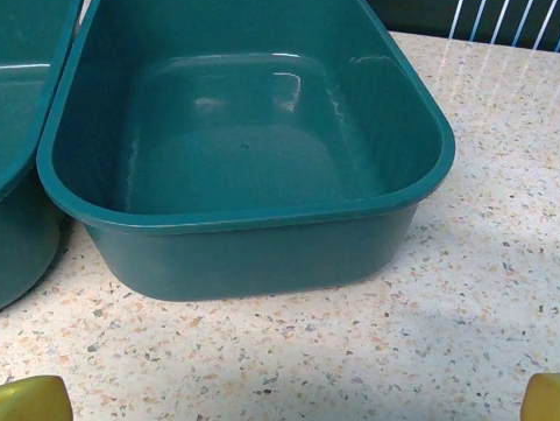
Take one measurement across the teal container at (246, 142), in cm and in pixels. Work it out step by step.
True size ~ 16.1 cm
Opposite edges: (42, 139), (449, 127)
Apparent size = sqrt((449 - 42)**2 + (139 - 127)**2) = 407 px
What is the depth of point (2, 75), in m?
0.320
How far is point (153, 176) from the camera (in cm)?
25.8
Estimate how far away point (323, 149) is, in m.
0.280
